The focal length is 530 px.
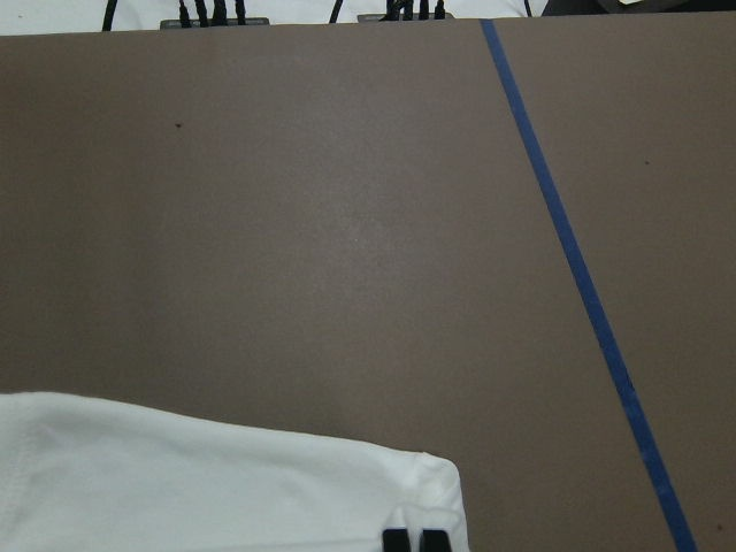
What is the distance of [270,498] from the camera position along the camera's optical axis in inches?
9.06

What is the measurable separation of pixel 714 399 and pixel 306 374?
21.6 cm

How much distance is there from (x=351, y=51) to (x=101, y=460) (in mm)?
282

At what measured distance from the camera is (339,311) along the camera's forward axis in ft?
0.904

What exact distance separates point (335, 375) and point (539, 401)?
104mm

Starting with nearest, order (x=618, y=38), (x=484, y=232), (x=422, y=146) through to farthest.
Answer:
(x=484, y=232) → (x=422, y=146) → (x=618, y=38)

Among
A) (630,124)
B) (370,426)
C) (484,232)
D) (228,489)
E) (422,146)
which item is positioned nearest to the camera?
(228,489)

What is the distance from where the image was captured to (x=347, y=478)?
0.238 m

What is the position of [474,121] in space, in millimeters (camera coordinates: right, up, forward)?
(68, 99, 343)

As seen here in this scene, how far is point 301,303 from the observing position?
0.275 metres

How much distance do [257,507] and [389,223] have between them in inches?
6.31

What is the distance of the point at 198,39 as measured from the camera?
34.2 cm

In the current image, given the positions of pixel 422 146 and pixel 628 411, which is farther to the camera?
pixel 422 146

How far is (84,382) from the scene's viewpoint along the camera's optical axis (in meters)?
0.244

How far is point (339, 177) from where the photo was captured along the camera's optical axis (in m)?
0.311

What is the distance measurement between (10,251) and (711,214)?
40.3cm

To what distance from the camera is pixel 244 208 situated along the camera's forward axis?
0.965ft

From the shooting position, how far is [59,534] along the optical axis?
0.216 metres

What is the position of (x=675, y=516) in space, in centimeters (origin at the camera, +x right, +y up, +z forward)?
(14.6, -11.6, 25.2)

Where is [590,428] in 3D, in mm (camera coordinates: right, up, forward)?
(111, -77, 266)

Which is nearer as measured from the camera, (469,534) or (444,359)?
(469,534)

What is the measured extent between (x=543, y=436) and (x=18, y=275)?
27.0 cm
